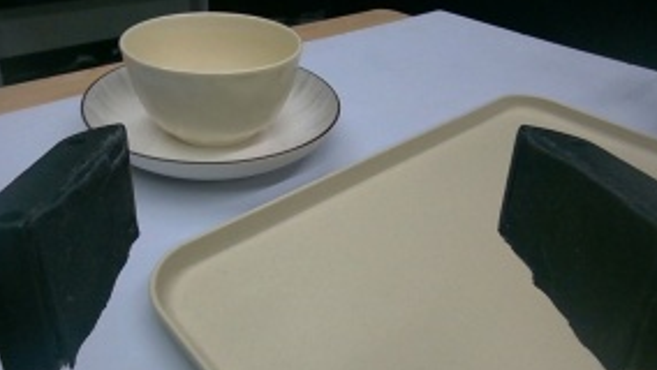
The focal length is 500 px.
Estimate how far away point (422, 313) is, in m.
0.24
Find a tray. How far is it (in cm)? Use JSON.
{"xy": [362, 320], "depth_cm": 23.0}
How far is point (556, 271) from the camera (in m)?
0.09
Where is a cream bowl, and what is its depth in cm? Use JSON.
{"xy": [211, 61], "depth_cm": 39.1}
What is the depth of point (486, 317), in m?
0.23
